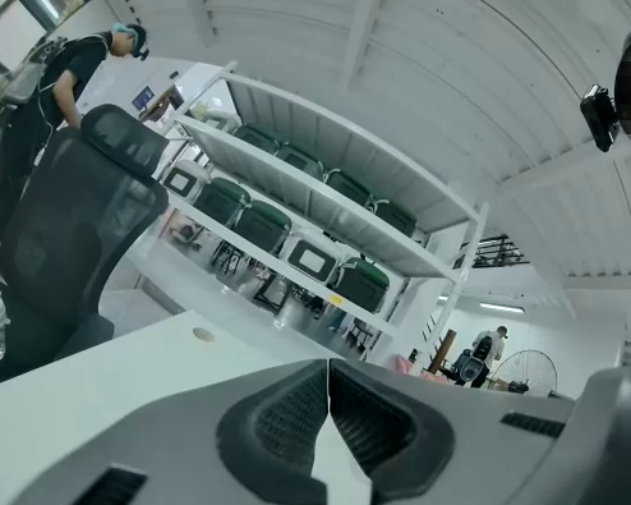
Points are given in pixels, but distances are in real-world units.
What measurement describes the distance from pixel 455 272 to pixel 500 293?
13.835ft

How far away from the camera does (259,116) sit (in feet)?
4.358

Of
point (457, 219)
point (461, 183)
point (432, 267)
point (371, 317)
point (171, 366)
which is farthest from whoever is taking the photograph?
point (461, 183)

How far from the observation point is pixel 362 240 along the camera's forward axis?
1.352m

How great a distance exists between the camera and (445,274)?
0.951 meters

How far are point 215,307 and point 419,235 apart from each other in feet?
5.622

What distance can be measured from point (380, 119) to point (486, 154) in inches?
46.37

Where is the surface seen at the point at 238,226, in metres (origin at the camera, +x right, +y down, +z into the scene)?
(-0.430, -0.144, 1.049)

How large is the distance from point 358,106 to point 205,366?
2.418 meters

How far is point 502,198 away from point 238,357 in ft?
8.997

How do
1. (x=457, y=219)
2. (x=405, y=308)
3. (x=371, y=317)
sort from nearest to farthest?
(x=371, y=317) → (x=457, y=219) → (x=405, y=308)

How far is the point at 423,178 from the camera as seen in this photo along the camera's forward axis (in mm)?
1003

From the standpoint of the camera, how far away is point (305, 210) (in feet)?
4.547

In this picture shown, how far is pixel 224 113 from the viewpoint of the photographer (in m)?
1.122

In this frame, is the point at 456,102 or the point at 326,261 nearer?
the point at 326,261

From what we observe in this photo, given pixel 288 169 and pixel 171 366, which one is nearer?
pixel 171 366

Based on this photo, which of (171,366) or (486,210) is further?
(486,210)

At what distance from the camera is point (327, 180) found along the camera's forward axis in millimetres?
1079

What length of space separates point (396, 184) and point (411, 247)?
551 millimetres

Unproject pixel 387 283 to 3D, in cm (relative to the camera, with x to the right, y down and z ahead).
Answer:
(41.0, 17.3, 104.9)

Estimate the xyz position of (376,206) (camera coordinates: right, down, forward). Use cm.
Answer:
(34.9, -27.0, 108.0)

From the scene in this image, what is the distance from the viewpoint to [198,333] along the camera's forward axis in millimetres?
447

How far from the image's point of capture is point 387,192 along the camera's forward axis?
4.579 feet
